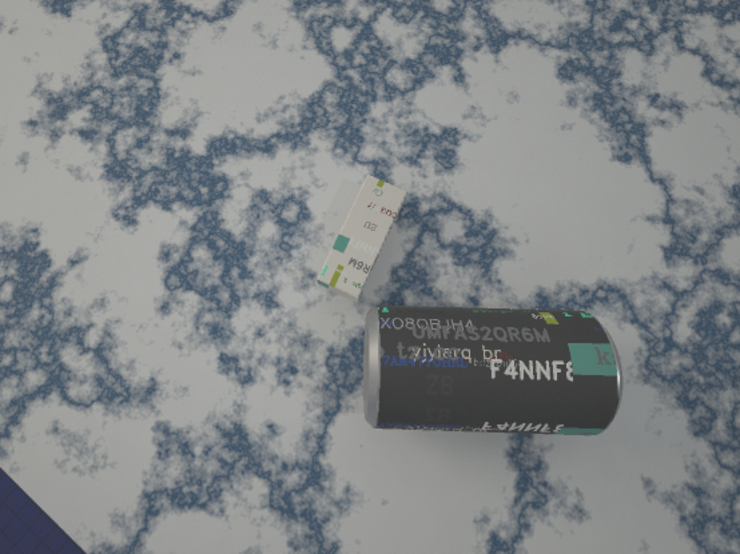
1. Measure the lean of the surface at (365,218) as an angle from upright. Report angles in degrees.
90°.
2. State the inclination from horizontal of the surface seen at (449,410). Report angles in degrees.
39°.
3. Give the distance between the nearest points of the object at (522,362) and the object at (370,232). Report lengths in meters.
0.011 m.
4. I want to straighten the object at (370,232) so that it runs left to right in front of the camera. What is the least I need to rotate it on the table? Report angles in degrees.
66°.
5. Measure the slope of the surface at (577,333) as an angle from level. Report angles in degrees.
35°.
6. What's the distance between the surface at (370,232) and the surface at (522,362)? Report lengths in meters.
0.113 m.
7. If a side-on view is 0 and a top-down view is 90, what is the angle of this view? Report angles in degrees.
78°.
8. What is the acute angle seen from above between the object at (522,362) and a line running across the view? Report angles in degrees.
1°.
